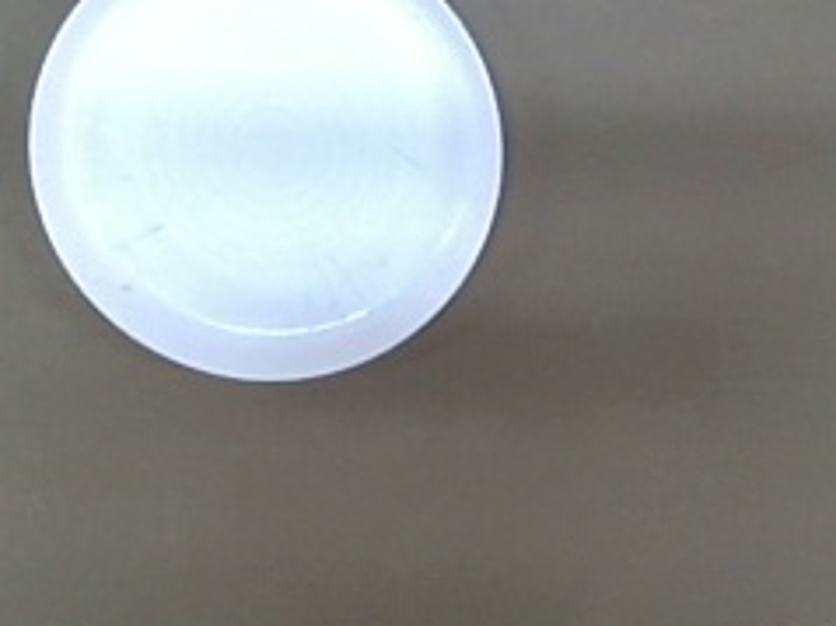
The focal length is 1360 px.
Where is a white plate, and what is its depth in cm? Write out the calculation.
Location: (267, 148)
Endpoints: (29, 150), (501, 150)
Size in the image = 501 - 29 = 472 px
Actual size ~ 18.5 cm
Depth = focal length * actual size / size in the image = 1360 * 18.5 / 472 = 53.3 cm
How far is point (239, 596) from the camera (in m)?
0.581
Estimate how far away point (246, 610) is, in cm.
58.2
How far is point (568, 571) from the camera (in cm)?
58.0
